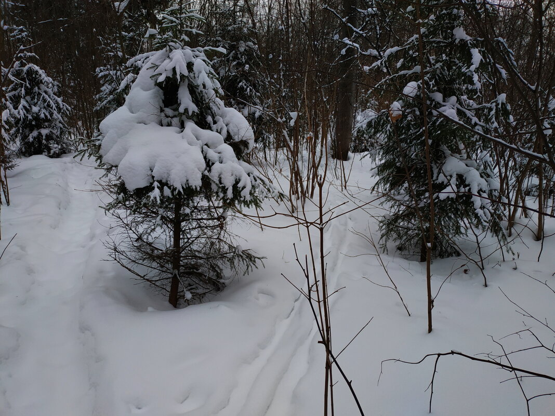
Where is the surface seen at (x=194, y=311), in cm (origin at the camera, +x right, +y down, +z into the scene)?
(-72, 89, 267)

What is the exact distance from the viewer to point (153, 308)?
2895 mm

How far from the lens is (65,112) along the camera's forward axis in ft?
37.1

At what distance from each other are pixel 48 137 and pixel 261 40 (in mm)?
8640

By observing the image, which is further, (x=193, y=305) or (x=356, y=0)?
(x=356, y=0)

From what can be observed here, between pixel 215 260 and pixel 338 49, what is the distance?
8.44 metres

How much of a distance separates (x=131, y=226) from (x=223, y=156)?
48.6 inches

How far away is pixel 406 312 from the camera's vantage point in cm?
288

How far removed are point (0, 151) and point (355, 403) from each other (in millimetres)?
5845

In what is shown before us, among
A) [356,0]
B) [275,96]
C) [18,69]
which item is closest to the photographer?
[275,96]

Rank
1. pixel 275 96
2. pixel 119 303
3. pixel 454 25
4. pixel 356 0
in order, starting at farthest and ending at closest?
pixel 356 0, pixel 275 96, pixel 454 25, pixel 119 303

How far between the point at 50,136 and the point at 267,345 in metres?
12.1

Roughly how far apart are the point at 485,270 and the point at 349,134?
6.45 meters

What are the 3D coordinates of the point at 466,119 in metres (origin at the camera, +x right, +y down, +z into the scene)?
(2.15, -1.01, 3.54)

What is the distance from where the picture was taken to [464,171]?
3.43 metres

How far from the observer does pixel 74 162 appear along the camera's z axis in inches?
425

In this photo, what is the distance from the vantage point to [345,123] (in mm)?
9164

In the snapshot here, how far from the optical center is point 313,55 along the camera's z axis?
541 centimetres

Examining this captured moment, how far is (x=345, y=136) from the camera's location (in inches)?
362

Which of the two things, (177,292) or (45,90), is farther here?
(45,90)

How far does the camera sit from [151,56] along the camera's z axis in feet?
9.45

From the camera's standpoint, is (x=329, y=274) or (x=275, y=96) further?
(x=275, y=96)

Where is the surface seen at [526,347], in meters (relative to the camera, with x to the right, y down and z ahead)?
(1.86, 1.04, 2.33)
